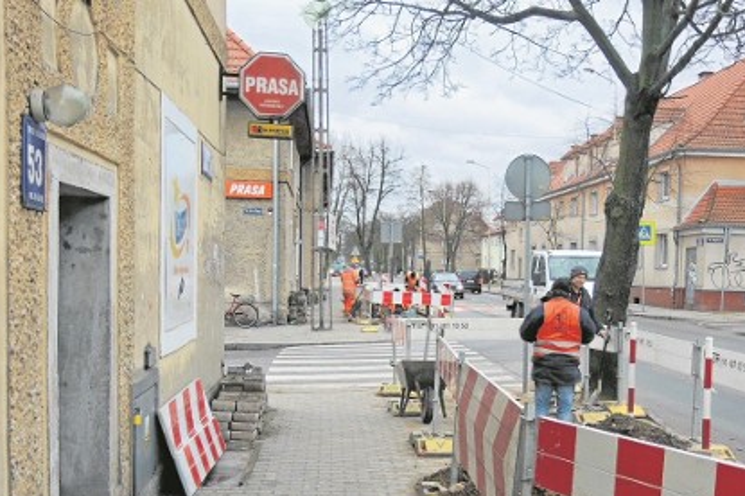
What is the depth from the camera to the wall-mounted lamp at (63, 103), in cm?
452.0
